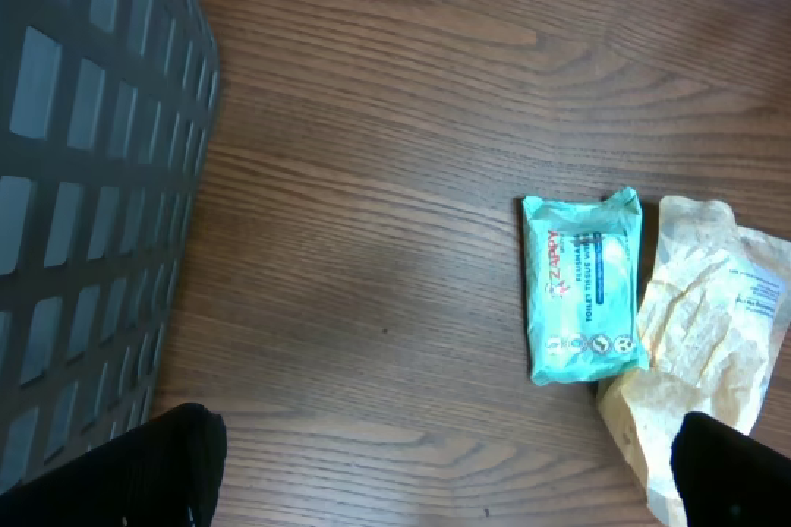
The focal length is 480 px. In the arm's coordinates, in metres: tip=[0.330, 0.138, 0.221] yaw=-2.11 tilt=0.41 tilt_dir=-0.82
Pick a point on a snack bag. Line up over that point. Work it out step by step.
Snack bag: pixel (730, 277)
Where the gripper would land: (403, 292)
Gap right in the picture ≈ 0.204 m
Gap up in the picture ≈ 0.014 m
Picture right, in the arm's axes = (cos(yaw), sin(yaw)) = (cos(-2.11), sin(-2.11)) = (-0.513, -0.858)
Picture up, in the arm's axes = (-sin(yaw), cos(yaw)) = (0.858, -0.513)
Move = gap right · picture right + gap up · picture up = 0.204 · (-0.513, -0.858) + 0.014 · (0.858, -0.513) = (-0.093, -0.182) m
New position = tip + move = (0.330, 0.138) + (-0.093, -0.182) = (0.237, -0.044) m
Distance to move = √((-0.093)² + (-0.182)²) = 0.204 m
Lined up already (within 0.02 m)? 0.204 ≥ 0.02, so no
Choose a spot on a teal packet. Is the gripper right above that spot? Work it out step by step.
Teal packet: pixel (580, 234)
Where the gripper would land: (403, 292)
Gap right in the picture ≈ 0.114 m
Gap up in the picture ≈ 0.040 m
Picture right, in the arm's axes = (cos(yaw), sin(yaw)) = (cos(-2.11), sin(-2.11)) = (-0.513, -0.858)
Picture up, in the arm's axes = (-sin(yaw), cos(yaw)) = (0.858, -0.513)
Move = gap right · picture right + gap up · picture up = 0.114 · (-0.513, -0.858) + 0.040 · (0.858, -0.513) = (-0.024, -0.118) m
New position = tip + move = (0.330, 0.138) + (-0.024, -0.118) = (0.306, 0.020) m
Distance to move = √((-0.024)² + (-0.118)²) = 0.120 m
Lined up (within 0.02 m)? 0.120 ≥ 0.02, so no
